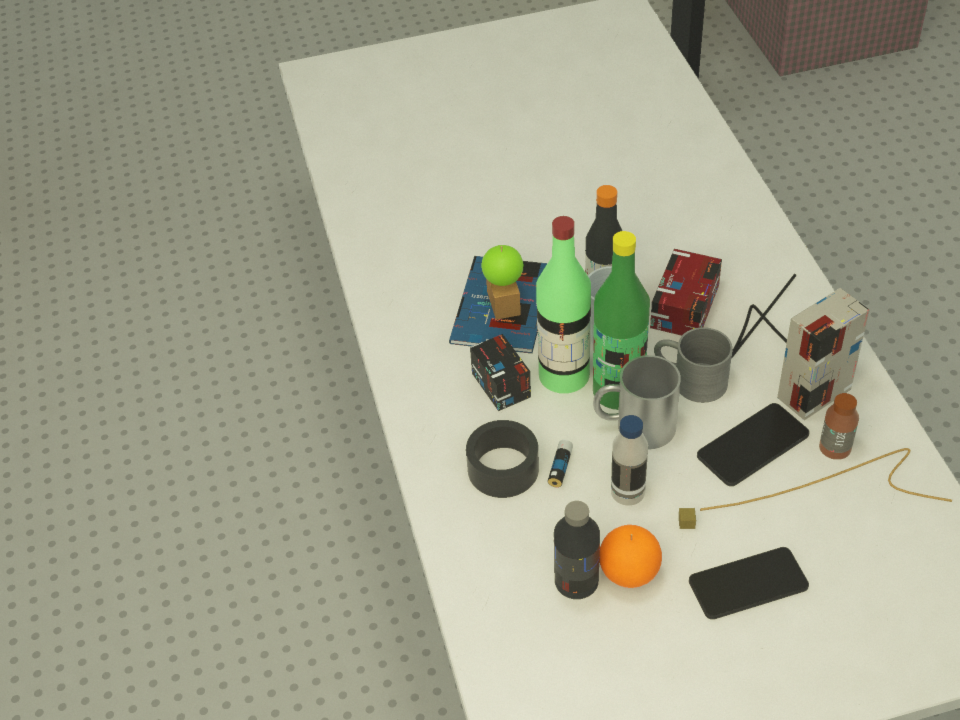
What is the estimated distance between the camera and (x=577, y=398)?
6.491ft

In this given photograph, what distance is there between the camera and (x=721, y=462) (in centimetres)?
187.6

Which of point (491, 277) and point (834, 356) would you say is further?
point (491, 277)

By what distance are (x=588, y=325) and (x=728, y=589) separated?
41.9cm

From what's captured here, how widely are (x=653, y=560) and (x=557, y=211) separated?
744 mm

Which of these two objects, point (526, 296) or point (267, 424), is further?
point (267, 424)

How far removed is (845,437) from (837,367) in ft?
0.346

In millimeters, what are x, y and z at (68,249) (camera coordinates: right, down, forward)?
(-960, -258, 3152)

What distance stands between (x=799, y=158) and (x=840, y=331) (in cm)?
151.0

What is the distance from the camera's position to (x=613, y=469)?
1.809 metres

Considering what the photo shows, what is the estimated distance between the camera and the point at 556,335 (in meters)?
1.897

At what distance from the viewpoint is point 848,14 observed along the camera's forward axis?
3370 mm

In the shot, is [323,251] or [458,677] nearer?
[458,677]

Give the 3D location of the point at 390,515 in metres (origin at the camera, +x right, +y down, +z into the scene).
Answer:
(-0.172, 0.298, 2.593)

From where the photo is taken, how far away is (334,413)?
2.773 meters

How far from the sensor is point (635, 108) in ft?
7.979

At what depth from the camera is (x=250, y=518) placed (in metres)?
2.605

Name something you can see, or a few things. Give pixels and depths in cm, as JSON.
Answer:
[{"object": "block", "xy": [687, 518], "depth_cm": 180.0}, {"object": "battery", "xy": [560, 463], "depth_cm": 187.3}]
